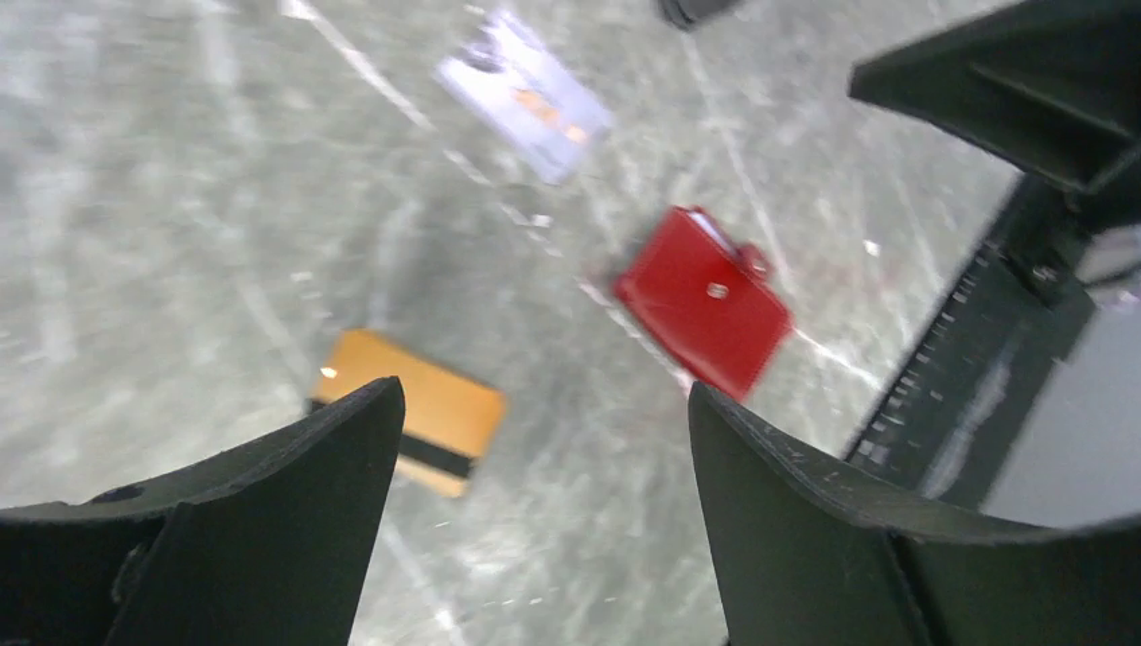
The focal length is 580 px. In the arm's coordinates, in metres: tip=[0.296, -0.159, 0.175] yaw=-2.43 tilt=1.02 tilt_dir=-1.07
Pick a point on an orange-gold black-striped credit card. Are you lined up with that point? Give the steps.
Orange-gold black-striped credit card: at (454, 409)
Going straight down, the gripper lands at: (458, 389)
Offset right in the image ~ -0.001 m
Offset up in the image ~ -0.011 m
Image right, in the arm's axes = (cos(yaw), sin(yaw)) = (cos(-2.43), sin(-2.43)) = (-0.757, -0.653)
Image up, in the arm's axes = (-sin(yaw), cos(yaw)) = (0.653, -0.757)
Move = offset right * image right + offset up * image up = -0.001 * (-0.757, -0.653) + (-0.011) * (0.653, -0.757) = (-0.006, 0.009) m
Goal = tip + move = (0.296, -0.159) + (-0.006, 0.009) = (0.290, -0.150) m
Distance to move = sqrt((-0.006)**2 + 0.009**2) = 0.011 m
Lined up (within 0.02 m)? 0.011 < 0.02, so yes
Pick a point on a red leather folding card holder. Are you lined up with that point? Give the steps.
Red leather folding card holder: at (698, 296)
Going straight down, the gripper lands at: (458, 389)
Offset right in the image ~ 0.136 m
Offset up in the image ~ 0.053 m
Image right, in the arm's axes = (cos(yaw), sin(yaw)) = (cos(-2.43), sin(-2.43)) = (-0.757, -0.653)
Image up, in the arm's axes = (-sin(yaw), cos(yaw)) = (0.653, -0.757)
Move = offset right * image right + offset up * image up = 0.136 * (-0.757, -0.653) + 0.053 * (0.653, -0.757) = (-0.068, -0.129) m
Goal = tip + move = (0.296, -0.159) + (-0.068, -0.129) = (0.228, -0.288) m
Distance to move = sqrt((-0.068)**2 + (-0.129)**2) = 0.146 m
Lined up (within 0.02 m)? 0.146 >= 0.02, so no
